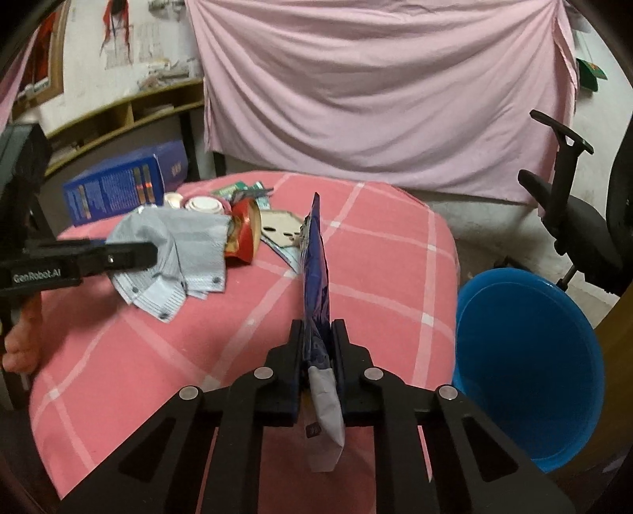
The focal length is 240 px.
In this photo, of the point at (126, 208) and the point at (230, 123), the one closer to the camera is the point at (126, 208).
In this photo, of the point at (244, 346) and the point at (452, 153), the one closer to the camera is the point at (244, 346).
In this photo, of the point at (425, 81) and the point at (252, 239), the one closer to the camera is the point at (252, 239).
